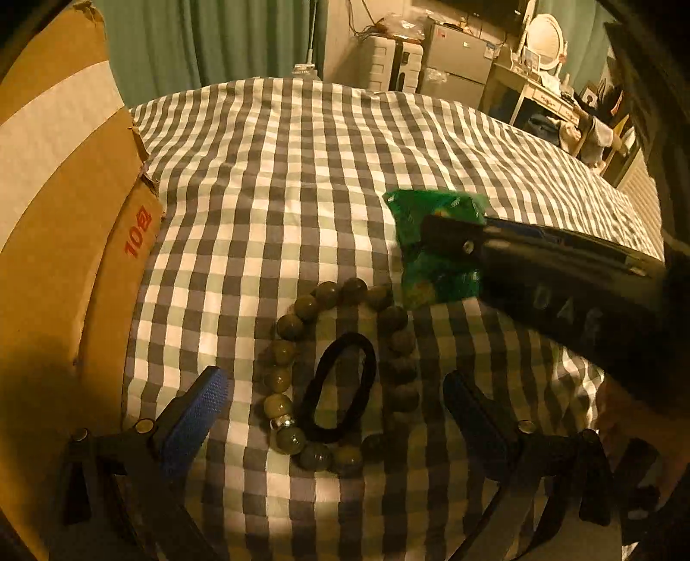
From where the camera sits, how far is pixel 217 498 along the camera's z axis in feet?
0.242

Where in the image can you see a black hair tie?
(341,388)

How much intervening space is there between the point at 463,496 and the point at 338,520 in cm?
5.4

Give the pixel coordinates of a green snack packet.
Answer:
(431,206)

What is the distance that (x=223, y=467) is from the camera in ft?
0.267

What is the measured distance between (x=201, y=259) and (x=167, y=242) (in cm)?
3.0

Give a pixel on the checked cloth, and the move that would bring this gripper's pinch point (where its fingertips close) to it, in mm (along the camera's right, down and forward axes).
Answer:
(267, 181), offset (-41, -105, 19)

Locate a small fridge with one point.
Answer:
[461,64]

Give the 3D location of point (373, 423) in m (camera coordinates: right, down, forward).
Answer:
(0.015, 0.050, 0.095)

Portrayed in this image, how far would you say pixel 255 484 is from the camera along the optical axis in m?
0.079

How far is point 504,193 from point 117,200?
0.248m

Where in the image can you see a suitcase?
(387, 60)

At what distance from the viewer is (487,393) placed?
0.101 m

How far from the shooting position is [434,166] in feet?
0.567

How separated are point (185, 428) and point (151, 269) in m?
0.095

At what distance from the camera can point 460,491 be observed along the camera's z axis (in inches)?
3.16

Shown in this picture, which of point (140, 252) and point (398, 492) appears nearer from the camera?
point (398, 492)

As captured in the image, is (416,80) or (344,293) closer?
(344,293)

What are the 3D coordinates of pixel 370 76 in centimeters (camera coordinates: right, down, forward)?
(18.4, -111.9, 100.4)

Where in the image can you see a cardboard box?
(56, 225)

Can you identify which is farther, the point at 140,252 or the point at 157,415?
the point at 140,252

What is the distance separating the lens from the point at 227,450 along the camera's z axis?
8.6 centimetres

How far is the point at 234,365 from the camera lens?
0.345ft
